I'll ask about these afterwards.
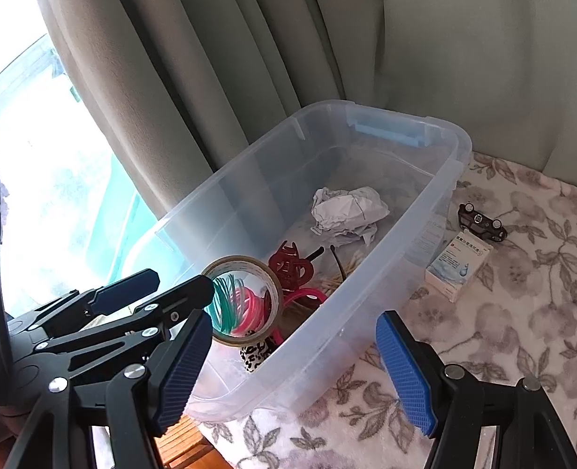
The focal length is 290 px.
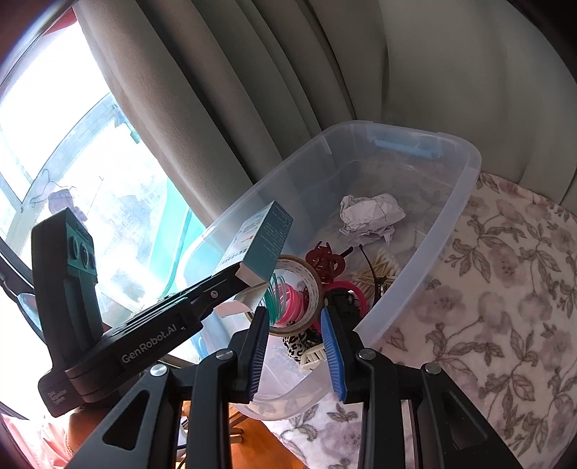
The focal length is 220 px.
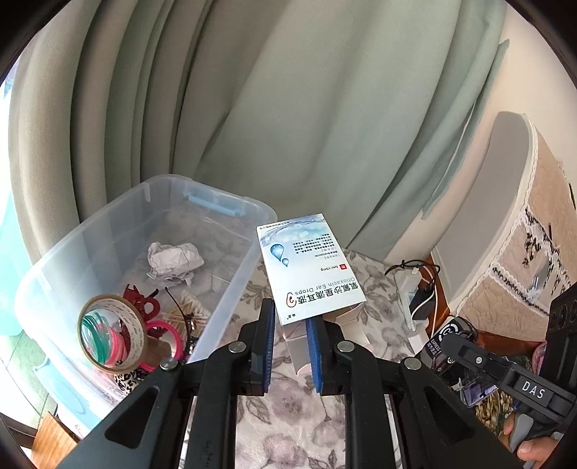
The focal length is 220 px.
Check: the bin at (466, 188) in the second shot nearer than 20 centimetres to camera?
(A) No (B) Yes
B
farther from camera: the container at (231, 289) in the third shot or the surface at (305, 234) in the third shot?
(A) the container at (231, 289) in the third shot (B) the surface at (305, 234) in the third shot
A
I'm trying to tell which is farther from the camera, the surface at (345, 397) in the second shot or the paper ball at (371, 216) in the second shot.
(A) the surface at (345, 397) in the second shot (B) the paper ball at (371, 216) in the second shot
B
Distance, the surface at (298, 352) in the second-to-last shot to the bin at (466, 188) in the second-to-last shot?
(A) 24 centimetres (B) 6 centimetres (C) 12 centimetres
A
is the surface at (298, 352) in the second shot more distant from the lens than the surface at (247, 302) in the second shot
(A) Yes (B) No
A
